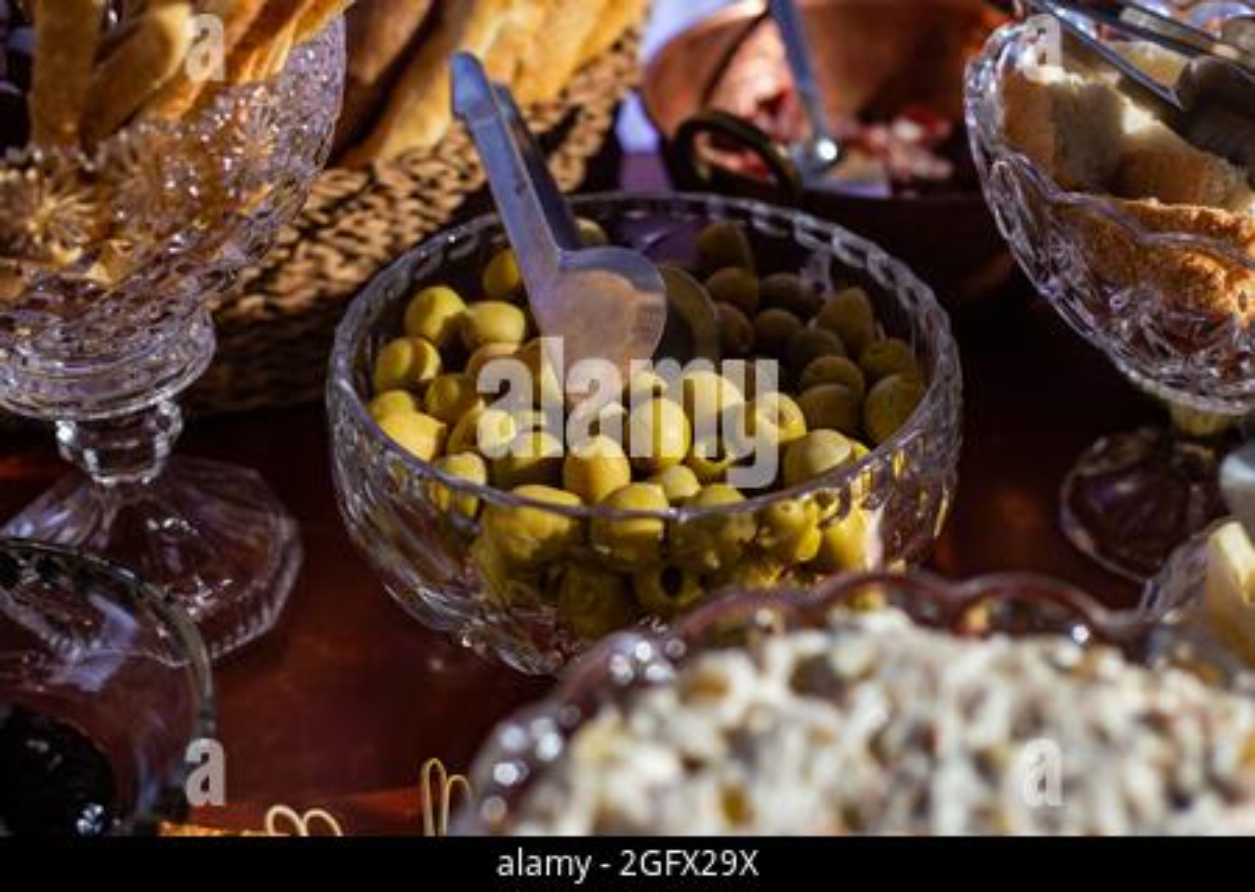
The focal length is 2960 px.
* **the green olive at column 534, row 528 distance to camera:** 794 millimeters.
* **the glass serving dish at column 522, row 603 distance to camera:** 812 millimeters.
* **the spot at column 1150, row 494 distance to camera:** 960 millimeters.
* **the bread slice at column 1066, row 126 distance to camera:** 861 millimeters.
